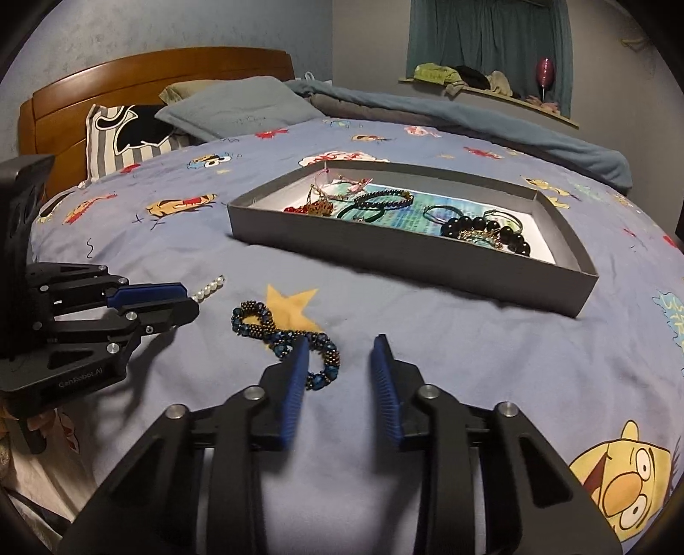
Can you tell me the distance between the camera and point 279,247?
0.201m

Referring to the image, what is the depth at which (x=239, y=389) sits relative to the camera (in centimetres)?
11.5

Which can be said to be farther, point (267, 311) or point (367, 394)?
point (267, 311)

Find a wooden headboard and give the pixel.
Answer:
[158,68]

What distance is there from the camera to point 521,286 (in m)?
0.134

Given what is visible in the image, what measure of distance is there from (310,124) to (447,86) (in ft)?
5.206

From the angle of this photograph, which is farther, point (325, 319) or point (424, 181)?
point (424, 181)

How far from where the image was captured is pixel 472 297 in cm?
14.8

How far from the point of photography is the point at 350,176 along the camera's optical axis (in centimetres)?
33.6

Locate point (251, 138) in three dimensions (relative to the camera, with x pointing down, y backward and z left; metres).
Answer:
(-0.401, -0.640, 0.246)

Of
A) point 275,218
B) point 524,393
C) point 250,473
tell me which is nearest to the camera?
point 250,473

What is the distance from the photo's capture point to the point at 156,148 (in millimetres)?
670

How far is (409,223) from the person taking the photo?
0.238 metres

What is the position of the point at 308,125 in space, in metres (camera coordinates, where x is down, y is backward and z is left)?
(-0.564, -0.838, 0.108)

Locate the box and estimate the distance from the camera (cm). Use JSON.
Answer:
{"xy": [427, 256], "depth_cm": 15.3}

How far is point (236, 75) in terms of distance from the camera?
1057mm

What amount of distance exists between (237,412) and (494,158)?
78.2cm

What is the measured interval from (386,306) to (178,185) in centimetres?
43.9

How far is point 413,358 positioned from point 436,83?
2.309 metres
